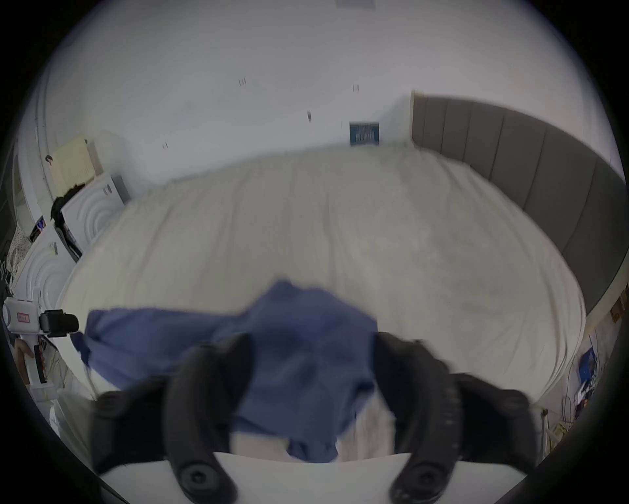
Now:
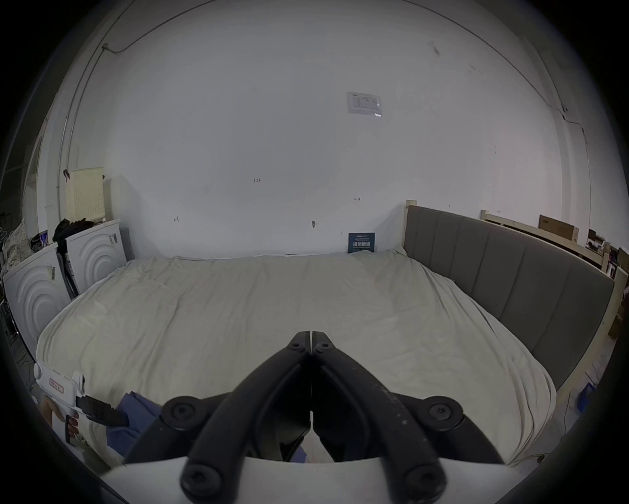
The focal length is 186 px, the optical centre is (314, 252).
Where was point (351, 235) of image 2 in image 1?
[352, 126]
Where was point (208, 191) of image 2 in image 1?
[192, 107]
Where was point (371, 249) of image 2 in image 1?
[376, 141]
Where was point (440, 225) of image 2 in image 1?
[449, 109]
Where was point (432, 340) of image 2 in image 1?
[449, 212]
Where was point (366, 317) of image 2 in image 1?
[370, 187]
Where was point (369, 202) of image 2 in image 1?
[370, 92]
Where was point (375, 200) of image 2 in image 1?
[376, 90]
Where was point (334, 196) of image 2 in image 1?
[329, 87]
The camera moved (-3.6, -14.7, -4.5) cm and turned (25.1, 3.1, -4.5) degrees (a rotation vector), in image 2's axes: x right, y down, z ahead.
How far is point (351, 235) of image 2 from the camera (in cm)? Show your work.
In image 1: (352, 126)
Lens distortion: too large to triangulate
Depth by eye ~ 117.5 cm
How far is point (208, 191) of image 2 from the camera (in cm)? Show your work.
In image 1: (192, 107)
Lens distortion: too large to triangulate
Depth by eye ~ 104.1 cm
